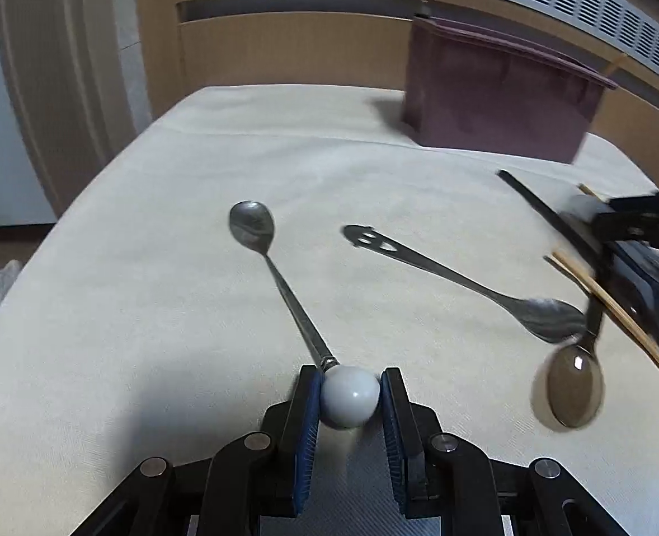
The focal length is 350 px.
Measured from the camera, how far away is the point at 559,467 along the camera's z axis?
0.057 m

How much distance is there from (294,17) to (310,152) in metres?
0.227

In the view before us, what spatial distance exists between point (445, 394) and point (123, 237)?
18.7 centimetres

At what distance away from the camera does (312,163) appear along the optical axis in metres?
0.234

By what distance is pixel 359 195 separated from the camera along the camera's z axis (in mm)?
209

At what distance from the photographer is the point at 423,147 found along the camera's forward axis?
10.35 inches

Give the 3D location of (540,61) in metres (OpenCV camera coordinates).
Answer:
(0.160, -0.163, 0.194)

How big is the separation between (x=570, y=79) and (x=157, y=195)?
33.5 centimetres

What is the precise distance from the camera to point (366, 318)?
0.480ft

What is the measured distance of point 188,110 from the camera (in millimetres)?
298

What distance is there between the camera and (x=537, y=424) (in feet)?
0.362

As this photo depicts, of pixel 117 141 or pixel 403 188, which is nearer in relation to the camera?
pixel 403 188

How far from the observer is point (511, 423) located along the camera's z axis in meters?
0.112

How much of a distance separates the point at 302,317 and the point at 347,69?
0.349 metres

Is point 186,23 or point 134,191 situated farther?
point 186,23

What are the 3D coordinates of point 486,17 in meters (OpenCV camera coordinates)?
(0.181, -0.303, 0.299)

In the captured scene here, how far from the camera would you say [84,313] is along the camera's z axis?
0.138 metres

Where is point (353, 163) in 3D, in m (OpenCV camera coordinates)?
(0.016, -0.074, 0.236)

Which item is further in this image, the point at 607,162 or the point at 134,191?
the point at 607,162

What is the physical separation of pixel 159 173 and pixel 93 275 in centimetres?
9.8

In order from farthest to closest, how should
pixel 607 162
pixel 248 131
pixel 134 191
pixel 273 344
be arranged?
pixel 607 162, pixel 248 131, pixel 134 191, pixel 273 344

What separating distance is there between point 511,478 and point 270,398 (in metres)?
0.087

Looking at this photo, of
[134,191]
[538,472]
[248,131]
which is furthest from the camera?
[248,131]
